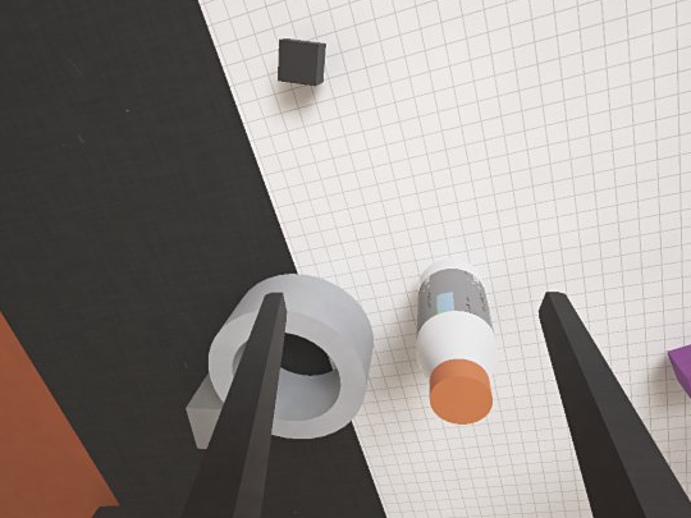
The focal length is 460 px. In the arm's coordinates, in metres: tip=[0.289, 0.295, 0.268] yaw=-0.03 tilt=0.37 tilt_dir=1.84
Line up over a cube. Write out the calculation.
Cube: pixel (301, 62)
Going straight down, the gripper lands at: (421, 143)
Gap right in the picture ~ -0.068 m
Gap up in the picture ~ 0.050 m
Picture right, in the arm's axes = (cos(yaw), sin(yaw)) = (cos(-0.03), sin(-0.03)) = (1.000, -0.030)
Picture up, in the arm's axes = (-sin(yaw), cos(yaw)) = (0.030, 1.000)
Move = gap right * picture right + gap up * picture up = -0.068 * (1.000, -0.030) + 0.050 * (0.030, 1.000) = (-0.067, 0.052) m
New position = tip + move = (0.289, 0.295) + (-0.067, 0.052) = (0.222, 0.347) m
Length of the move = sqrt((-0.067)**2 + 0.052**2) = 0.085 m
Lined up before moving (within 0.02 m)? 0.085 >= 0.02, so no
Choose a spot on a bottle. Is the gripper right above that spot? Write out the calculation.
Bottle: pixel (456, 340)
Going straight down, the gripper lands at: (421, 143)
Gap right in the picture ~ 0.021 m
Gap up in the picture ~ -0.082 m
Picture right, in the arm's axes = (cos(yaw), sin(yaw)) = (cos(-0.03), sin(-0.03)) = (1.000, -0.030)
Picture up, in the arm's axes = (-sin(yaw), cos(yaw)) = (0.030, 1.000)
Move = gap right * picture right + gap up * picture up = 0.021 * (1.000, -0.030) + (-0.082) * (0.030, 1.000) = (0.019, -0.083) m
New position = tip + move = (0.289, 0.295) + (0.019, -0.083) = (0.308, 0.212) m
Length of the move = sqrt(0.019**2 + (-0.083)**2) = 0.085 m
Lined up (within 0.02 m)? 0.085 >= 0.02, so no
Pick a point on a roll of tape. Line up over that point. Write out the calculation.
Roll of tape: pixel (315, 321)
Going straight down, the gripper lands at: (421, 143)
Gap right in the picture ~ -0.063 m
Gap up in the picture ~ -0.103 m
Picture right, in the arm's axes = (cos(yaw), sin(yaw)) = (cos(-0.03), sin(-0.03)) = (1.000, -0.030)
Picture up, in the arm's axes = (-sin(yaw), cos(yaw)) = (0.030, 1.000)
Move = gap right * picture right + gap up * picture up = -0.063 * (1.000, -0.030) + (-0.103) * (0.030, 1.000) = (-0.066, -0.101) m
New position = tip + move = (0.289, 0.295) + (-0.066, -0.101) = (0.223, 0.194) m
Length of the move = sqrt((-0.066)**2 + (-0.101)**2) = 0.121 m
Lined up before moving (within 0.02 m)? 0.121 >= 0.02, so no
